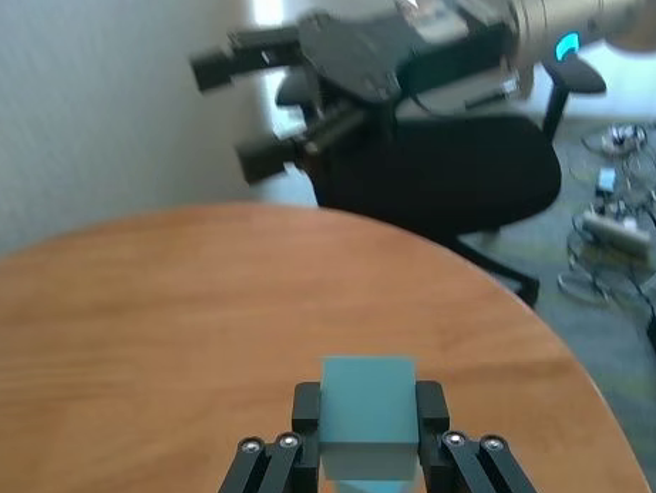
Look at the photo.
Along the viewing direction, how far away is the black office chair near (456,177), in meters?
1.180
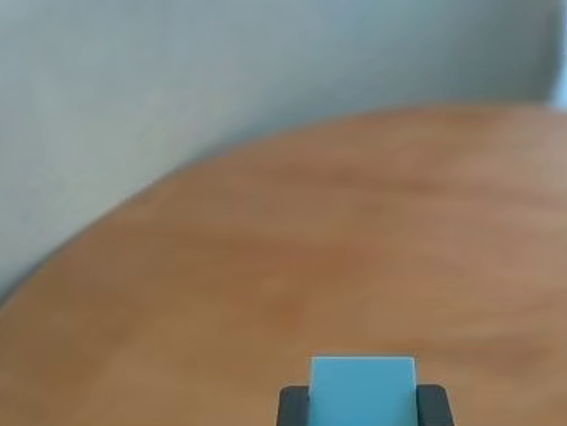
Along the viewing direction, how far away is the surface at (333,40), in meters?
0.686
